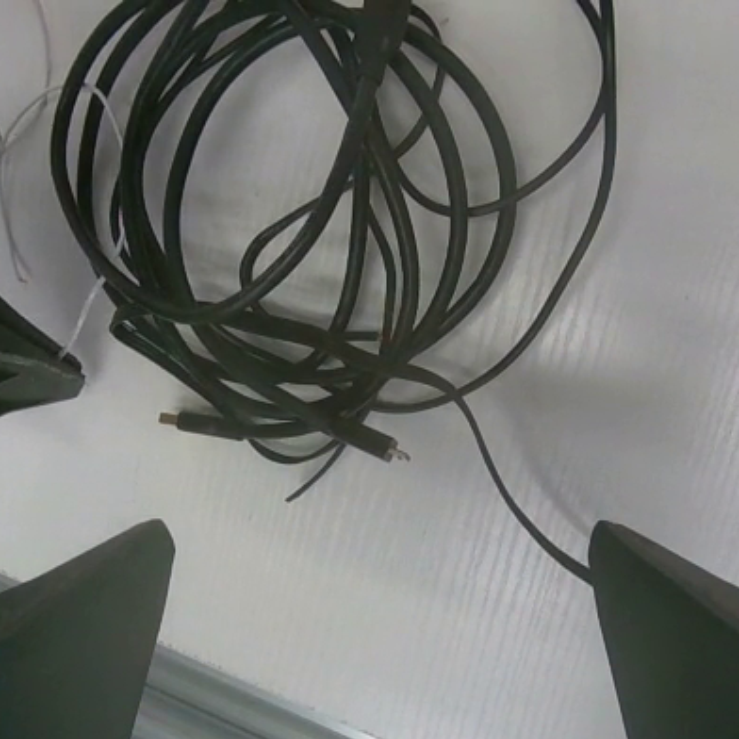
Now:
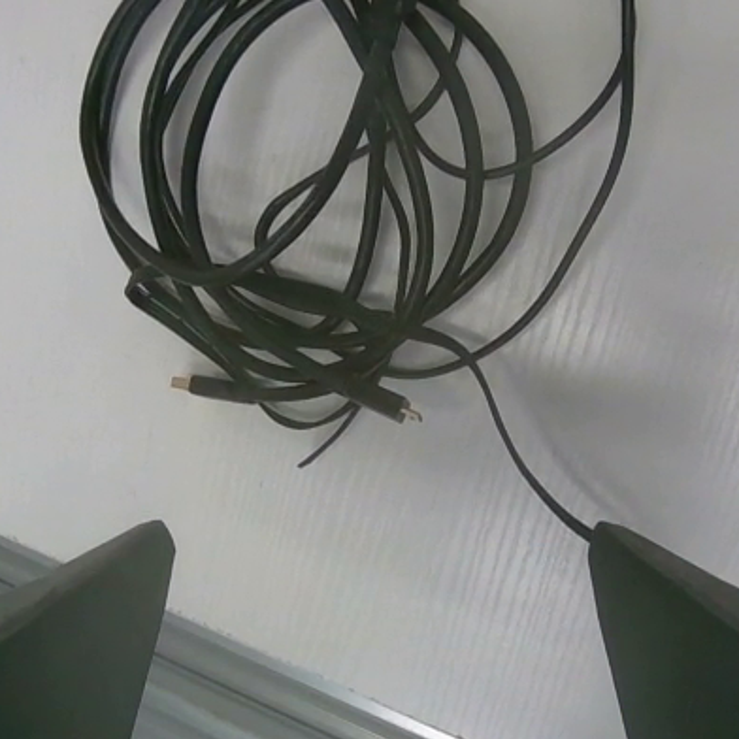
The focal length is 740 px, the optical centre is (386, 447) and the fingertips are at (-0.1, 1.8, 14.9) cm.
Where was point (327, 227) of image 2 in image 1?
[313, 259]
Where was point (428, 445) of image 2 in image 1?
[417, 479]
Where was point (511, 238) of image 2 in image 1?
[497, 274]
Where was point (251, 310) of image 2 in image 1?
[238, 346]
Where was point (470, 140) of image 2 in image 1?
[453, 176]
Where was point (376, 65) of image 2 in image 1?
[358, 104]
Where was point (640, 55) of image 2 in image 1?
[621, 88]
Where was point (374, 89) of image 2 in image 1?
[361, 135]
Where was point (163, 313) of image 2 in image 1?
[149, 349]
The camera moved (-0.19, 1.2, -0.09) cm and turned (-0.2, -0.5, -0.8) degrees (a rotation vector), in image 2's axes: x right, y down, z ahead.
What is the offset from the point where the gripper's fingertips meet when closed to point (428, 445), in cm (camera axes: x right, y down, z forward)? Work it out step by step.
In image 1: (417, 479)
Lens distortion: small
With the camera's turn undone = (417, 479) rotated by (0.2, 0.5, 0.8) degrees = (423, 477)
Shift in y = 477 - 445 = 32 px
Pixels from centre = 477 - 447 = 30 px
Depth = (focal length * move down - pixels from centre * move ahead) / shift = (740 * 1.2 - 30 * (-0.09)) / 32 = (888 - (-2.7)) / 32 = 890.7 / 32 = 27.8 cm
Right of the camera = (x - centre x) * depth / focal length = (428 - 386) * 27.8 / 740 = 1.6 cm
Down from the camera = (y - centre y) * depth / focal length = (445 - 447) * 27.8 / 740 = -0.1 cm
From the fingertips = (right, down, depth) - fingertips = (1.6, -0.1, 27.8) - (-0.1, 1.8, 14.9) = (1.7, -1.9, 12.9) cm
Is that point where the fingertips would close? no
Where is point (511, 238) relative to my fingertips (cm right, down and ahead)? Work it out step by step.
In image 1: (497, 274)
Lens distortion: small
With the camera's turn undone = (497, 274) rotated by (0.2, 0.5, 0.8) degrees = (506, 273)
Shift in y = 273 - 238 = 35 px
Pixels from centre = 273 - 447 = -174 px
Depth = (focal length * move down - pixels from centre * move ahead) / shift = (740 * 1.2 - (-174) * (-0.09)) / 35 = (888 - 15.66) / 35 = 872.34 / 35 = 24.9 cm
Right of the camera = (x - centre x) * depth / focal length = (511 - 386) * 24.9 / 740 = 4.2 cm
Down from the camera = (y - centre y) * depth / focal length = (238 - 447) * 24.9 / 740 = -7.0 cm
From the fingertips = (right, down, depth) - fingertips = (4.2, -7.0, 24.9) - (-0.1, 1.8, 14.9) = (4.3, -8.8, 10.0) cm
Is that point where the fingertips would close? no
